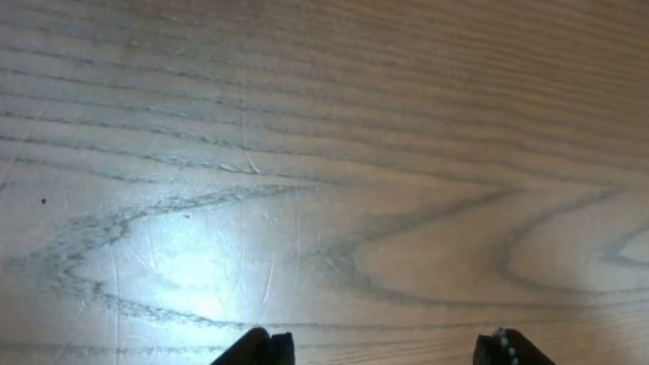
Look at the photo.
<question>The surface at x=416, y=299 is how far from the surface at x=289, y=86? Use meters. Number only.</question>
<answer>0.135</answer>
<question>Distance of the surface at x=472, y=9 relative to the surface at x=417, y=306? Use meters. Number only.</question>
<answer>0.154</answer>
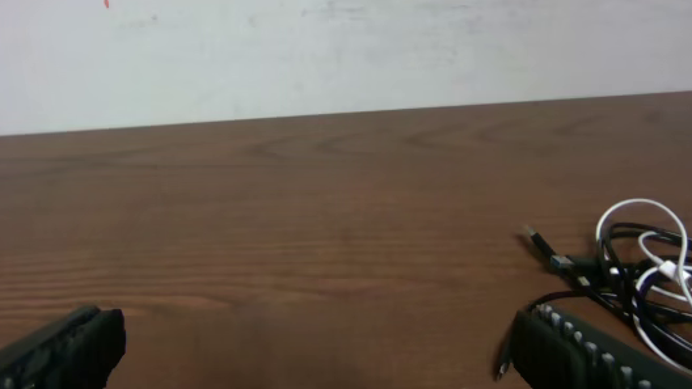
<question>The surface at x=122, y=51 is how far from the surface at x=629, y=366? Use meters. Number only.</question>
<answer>0.614</answer>
<question>Distance of the surface at x=544, y=12 relative to the surface at x=164, y=261? Use meters. Number only.</question>
<answer>0.564</answer>
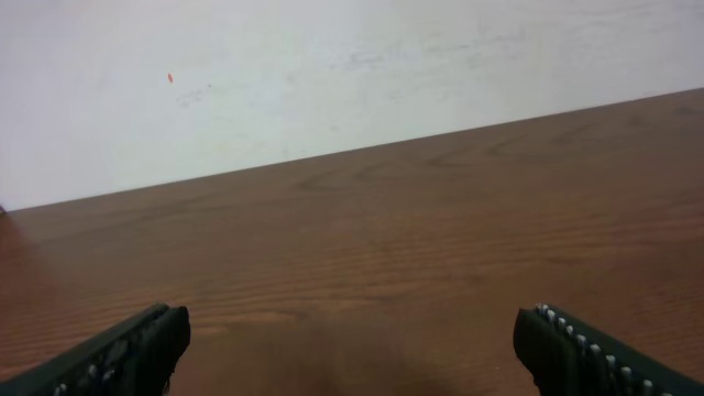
<question>The surface at x=624, y=240 is how far from the surface at x=538, y=238? Use meters. Number only.</question>
<answer>0.077</answer>
<question>Distance of the surface at x=172, y=276 relative to the surface at x=628, y=15? Use meters. Number only.</question>
<answer>0.764</answer>
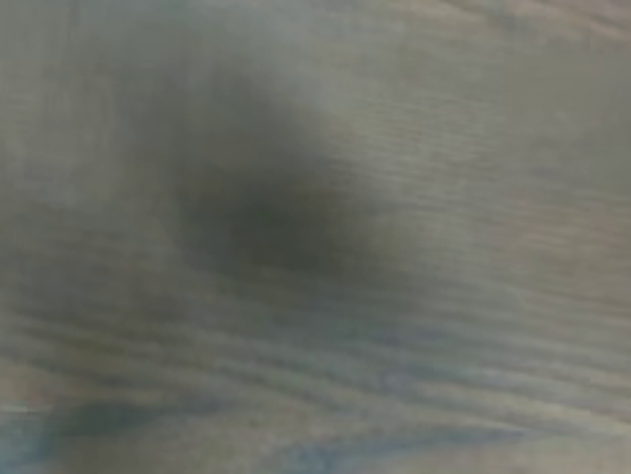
<question>The surface at x=445, y=182 is how far from the surface at x=591, y=144? Use meters. Number only.</question>
<answer>0.073</answer>
<question>Distance of the surface at x=318, y=134 relative to the surface at x=575, y=358? Use meters. Number only.</question>
<answer>0.134</answer>
